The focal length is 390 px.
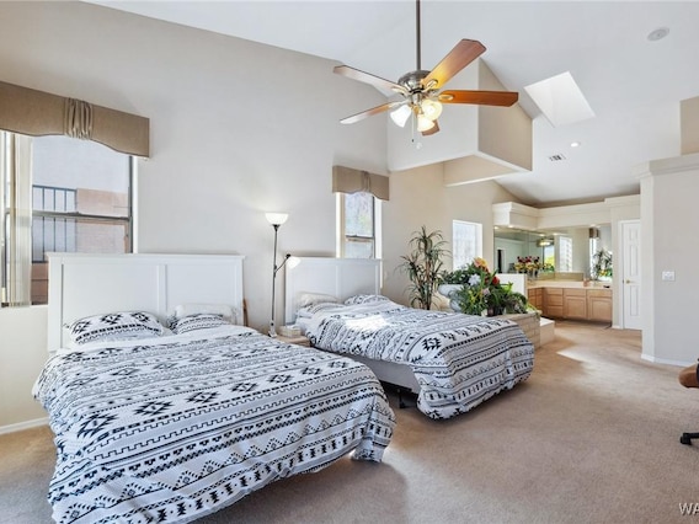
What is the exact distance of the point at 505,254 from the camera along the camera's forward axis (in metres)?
8.35

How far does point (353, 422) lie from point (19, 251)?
2.83 metres

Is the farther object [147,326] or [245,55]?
[245,55]

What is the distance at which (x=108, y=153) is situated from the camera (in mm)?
3507

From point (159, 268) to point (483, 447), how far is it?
302cm

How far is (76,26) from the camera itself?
10.6 ft

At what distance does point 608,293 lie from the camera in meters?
7.38

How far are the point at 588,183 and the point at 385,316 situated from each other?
5544 millimetres

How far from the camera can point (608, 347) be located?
5591mm

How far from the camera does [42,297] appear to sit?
313cm

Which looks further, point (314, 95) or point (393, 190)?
point (393, 190)

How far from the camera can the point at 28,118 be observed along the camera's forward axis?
2.94 m

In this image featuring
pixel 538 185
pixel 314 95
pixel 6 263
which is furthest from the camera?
pixel 538 185

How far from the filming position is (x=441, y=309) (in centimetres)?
612

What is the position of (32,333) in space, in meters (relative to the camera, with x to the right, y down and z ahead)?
(-2.47, 0.56, 3.07)

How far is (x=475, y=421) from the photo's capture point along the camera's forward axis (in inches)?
120

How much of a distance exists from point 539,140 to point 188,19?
508 cm

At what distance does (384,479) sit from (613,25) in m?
4.46

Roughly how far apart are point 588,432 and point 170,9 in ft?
16.1

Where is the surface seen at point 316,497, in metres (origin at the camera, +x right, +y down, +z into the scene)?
(-0.17, 1.27, 2.09)

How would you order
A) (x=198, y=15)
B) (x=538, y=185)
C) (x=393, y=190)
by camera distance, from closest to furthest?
(x=198, y=15), (x=393, y=190), (x=538, y=185)

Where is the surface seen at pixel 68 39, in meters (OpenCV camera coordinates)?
(-2.28, -1.80, 3.19)

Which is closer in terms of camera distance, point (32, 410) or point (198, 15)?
point (32, 410)
